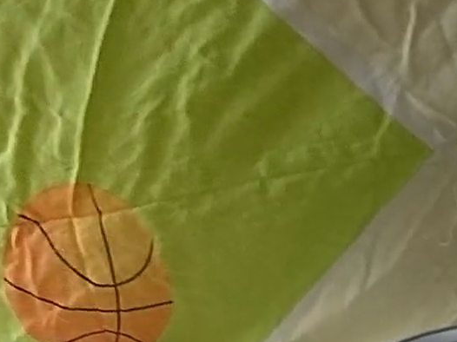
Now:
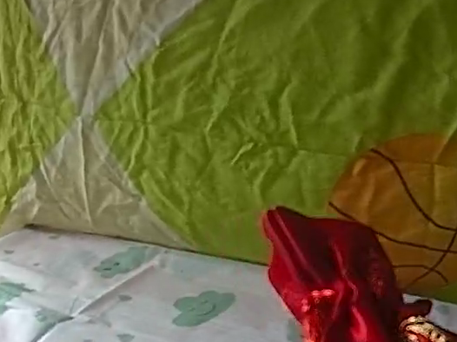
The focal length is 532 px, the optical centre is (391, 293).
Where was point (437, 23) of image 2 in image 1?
[44, 64]
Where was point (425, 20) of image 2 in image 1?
[35, 64]
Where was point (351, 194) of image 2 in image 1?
[17, 266]
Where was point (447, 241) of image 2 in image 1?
[112, 300]
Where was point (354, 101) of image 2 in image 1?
out of view
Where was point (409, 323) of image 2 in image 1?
moved
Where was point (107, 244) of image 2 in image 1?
out of view
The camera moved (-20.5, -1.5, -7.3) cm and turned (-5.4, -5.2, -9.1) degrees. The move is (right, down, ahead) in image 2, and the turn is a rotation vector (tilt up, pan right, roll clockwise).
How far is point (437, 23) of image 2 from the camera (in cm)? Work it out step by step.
Match in image 1: (44, 64)
Lens distortion: too large to triangulate
Depth ~ 34.3 cm
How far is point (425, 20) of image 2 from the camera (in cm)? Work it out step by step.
Match in image 1: (35, 64)
Lens distortion: too large to triangulate
Depth ~ 34.3 cm
